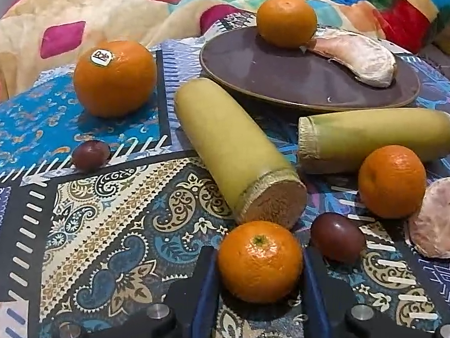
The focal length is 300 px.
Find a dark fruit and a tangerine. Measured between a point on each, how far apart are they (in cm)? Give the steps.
Dark fruit: at (337, 238), depth ≈ 12.3 cm
Tangerine: at (259, 257), depth ≈ 10.4 cm
Difference across the image ≈ 3.3 cm
Depth difference = 12.3 - 10.4 = 1.9 cm
Total distance = √(difference across the image² + depth difference²) = √(3.3² + 1.9²) = 3.8 cm
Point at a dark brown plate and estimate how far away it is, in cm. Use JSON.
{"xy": [245, 64], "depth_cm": 25.5}
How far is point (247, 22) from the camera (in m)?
0.420
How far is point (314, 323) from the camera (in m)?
0.086
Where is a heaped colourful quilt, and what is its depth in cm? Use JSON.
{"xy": [412, 7], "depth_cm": 55.0}
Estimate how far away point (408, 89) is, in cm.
22.3
